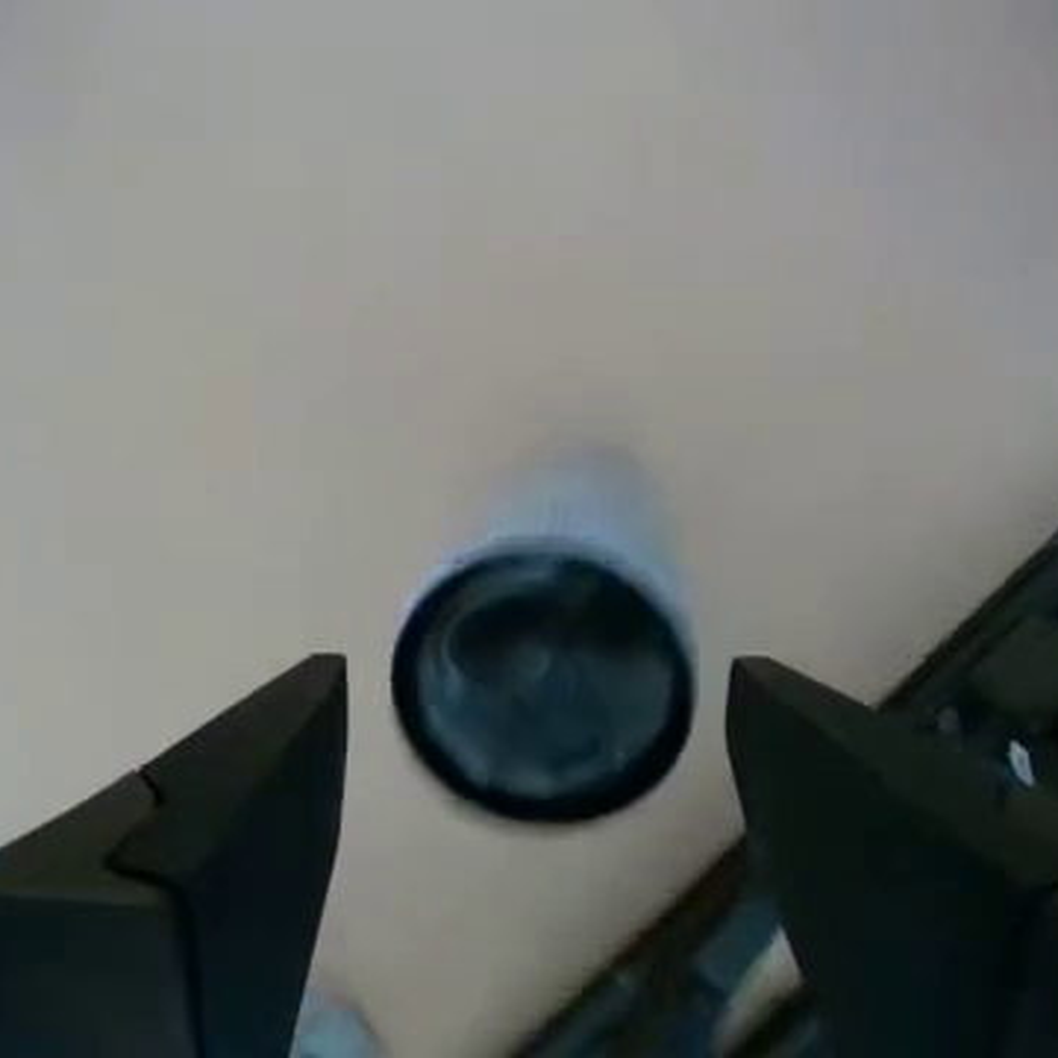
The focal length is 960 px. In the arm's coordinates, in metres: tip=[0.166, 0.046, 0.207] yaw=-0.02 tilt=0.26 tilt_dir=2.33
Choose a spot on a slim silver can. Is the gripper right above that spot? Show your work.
Slim silver can: at (548, 674)
Where the gripper would land: (575, 595)
Error right in the picture ≈ -0.005 m
Error up in the picture ≈ -0.013 m
Picture right, in the arm's axes = (cos(yaw), sin(yaw)) = (cos(-0.02), sin(-0.02)) = (1.000, -0.020)
Picture up, in the arm's axes = (-sin(yaw), cos(yaw)) = (0.020, 1.000)
Move = error right × picture right + error up × picture up = -0.005 × (1.000, -0.020) + (-0.013) × (0.020, 1.000) = (-0.005, -0.013) m
New position = tip + move = (0.166, 0.046) + (-0.005, -0.013) = (0.161, 0.033) m
Length of the move = √((-0.005)² + (-0.013)²) = 0.014 m
Lined up (within 0.02 m)? 0.014 < 0.02, so yes
